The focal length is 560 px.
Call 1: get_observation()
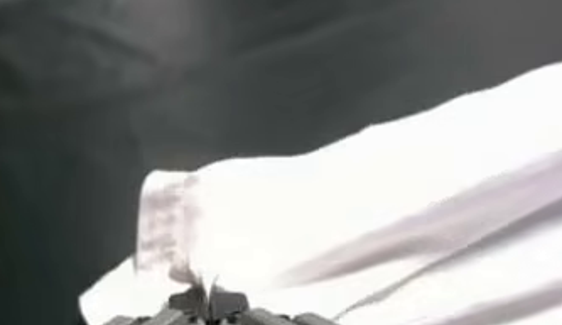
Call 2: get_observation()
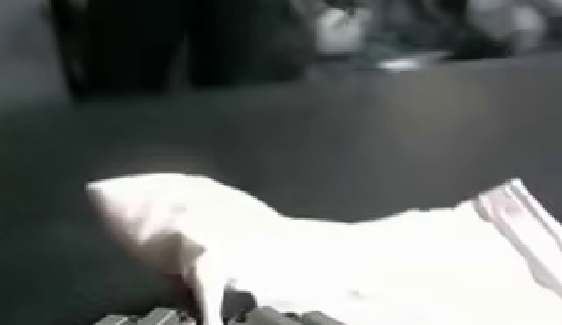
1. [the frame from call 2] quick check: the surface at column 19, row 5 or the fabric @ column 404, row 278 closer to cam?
The fabric @ column 404, row 278
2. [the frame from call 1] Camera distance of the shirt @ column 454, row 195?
11 inches
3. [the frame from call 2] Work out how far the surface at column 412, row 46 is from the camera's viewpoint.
134 inches
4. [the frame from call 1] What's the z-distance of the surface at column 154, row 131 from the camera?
14 inches
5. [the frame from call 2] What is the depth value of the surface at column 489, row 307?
13 inches
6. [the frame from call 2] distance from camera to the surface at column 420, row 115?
22 inches
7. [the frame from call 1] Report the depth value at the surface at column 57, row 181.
12 inches
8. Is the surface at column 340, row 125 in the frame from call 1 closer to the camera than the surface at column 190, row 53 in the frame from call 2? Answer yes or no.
Yes
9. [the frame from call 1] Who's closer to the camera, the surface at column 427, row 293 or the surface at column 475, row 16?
The surface at column 427, row 293
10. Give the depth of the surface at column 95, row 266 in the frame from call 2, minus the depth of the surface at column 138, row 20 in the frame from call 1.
-5 inches
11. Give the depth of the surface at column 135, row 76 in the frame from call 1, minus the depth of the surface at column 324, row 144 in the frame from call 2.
-4 inches
